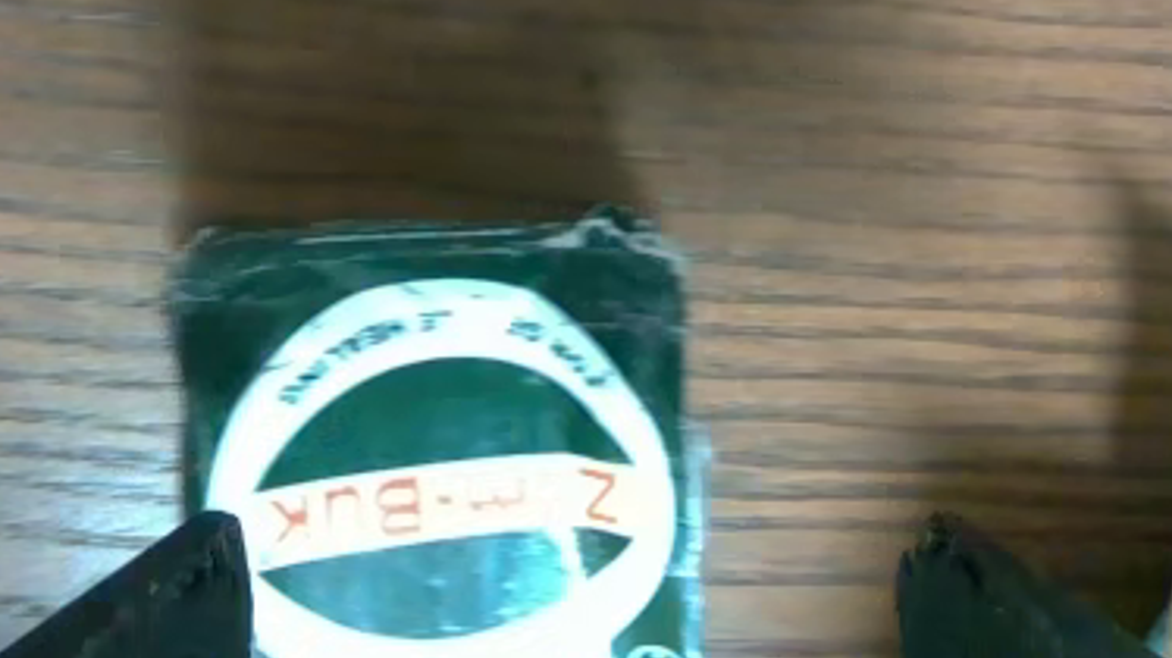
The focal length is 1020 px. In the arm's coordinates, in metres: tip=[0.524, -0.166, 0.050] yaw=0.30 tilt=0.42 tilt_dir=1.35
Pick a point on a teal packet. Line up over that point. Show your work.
Teal packet: at (440, 443)
Where the gripper would land: (515, 486)
Gap right in the image: about -0.009 m
Gap up in the image: about 0.006 m
Image right, in the arm's axes = (cos(yaw), sin(yaw)) = (cos(0.30), sin(0.30)) = (0.955, 0.296)
Image up, in the arm's axes = (-sin(yaw), cos(yaw)) = (-0.296, 0.955)
Move = gap right * image right + gap up * image up = -0.009 * (0.955, 0.296) + 0.006 * (-0.296, 0.955) = (-0.010, 0.003) m
Target = tip + move = (0.524, -0.166) + (-0.010, 0.003) = (0.514, -0.163) m
Distance to move = sqrt((-0.010)^2 + 0.003^2) = 0.010 m
Already lined up (within 0.02 m)? 0.010 < 0.02, so yes
